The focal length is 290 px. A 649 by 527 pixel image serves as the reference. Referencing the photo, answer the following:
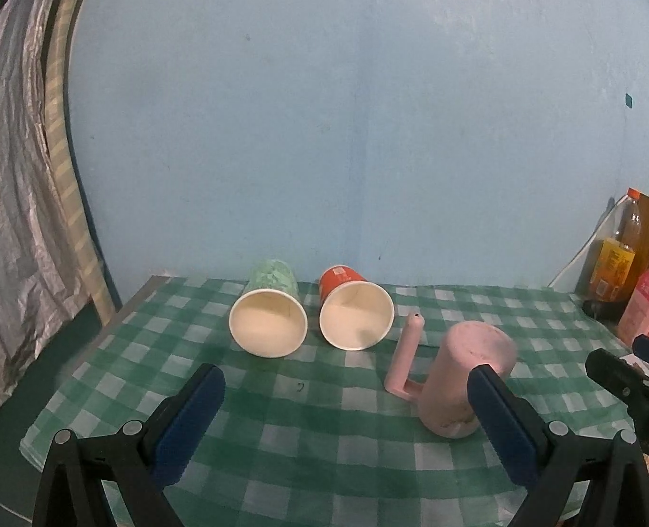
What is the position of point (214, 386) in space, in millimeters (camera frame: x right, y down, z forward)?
(-41, 43, 94)

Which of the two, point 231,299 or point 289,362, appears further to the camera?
point 231,299

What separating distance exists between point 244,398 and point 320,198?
295 mm

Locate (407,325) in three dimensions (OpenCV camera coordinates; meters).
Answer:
(0.073, 0.055, 0.246)

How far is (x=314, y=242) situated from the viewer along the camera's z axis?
1.514 feet

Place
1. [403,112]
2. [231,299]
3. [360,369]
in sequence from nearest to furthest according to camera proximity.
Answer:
[360,369]
[403,112]
[231,299]

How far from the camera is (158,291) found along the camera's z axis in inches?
17.06

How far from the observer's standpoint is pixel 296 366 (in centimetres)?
31.0

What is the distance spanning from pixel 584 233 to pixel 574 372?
0.320 metres

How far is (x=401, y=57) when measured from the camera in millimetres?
330

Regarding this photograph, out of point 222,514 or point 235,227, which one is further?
point 235,227

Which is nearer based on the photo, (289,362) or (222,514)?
(222,514)

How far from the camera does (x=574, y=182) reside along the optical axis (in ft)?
1.242

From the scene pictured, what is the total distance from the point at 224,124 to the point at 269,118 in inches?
2.72

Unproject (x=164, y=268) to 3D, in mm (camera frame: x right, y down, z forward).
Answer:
(-300, 5, 492)

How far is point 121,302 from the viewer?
1.751 ft

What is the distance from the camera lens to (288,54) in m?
0.337

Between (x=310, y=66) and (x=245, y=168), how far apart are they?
0.584 ft

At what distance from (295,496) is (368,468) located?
0.066 m

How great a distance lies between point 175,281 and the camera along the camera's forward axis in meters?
0.464

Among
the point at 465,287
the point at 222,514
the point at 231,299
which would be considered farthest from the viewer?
the point at 465,287

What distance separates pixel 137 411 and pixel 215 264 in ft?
0.969

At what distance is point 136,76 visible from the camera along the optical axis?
0.339 metres
